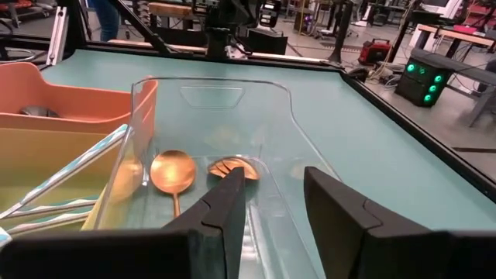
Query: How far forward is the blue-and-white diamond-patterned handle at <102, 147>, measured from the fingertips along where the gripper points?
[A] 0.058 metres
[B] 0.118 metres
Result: B
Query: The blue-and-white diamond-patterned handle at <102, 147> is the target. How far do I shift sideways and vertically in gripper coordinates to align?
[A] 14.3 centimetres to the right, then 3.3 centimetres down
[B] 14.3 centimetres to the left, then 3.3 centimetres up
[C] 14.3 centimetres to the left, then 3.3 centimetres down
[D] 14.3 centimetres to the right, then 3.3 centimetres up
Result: C
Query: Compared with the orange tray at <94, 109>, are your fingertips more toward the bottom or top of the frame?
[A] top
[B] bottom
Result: B
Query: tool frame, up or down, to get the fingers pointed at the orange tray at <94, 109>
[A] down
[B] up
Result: A
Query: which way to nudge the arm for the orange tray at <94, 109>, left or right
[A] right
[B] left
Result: B
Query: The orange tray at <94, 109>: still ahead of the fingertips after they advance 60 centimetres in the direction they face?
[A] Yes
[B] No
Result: B
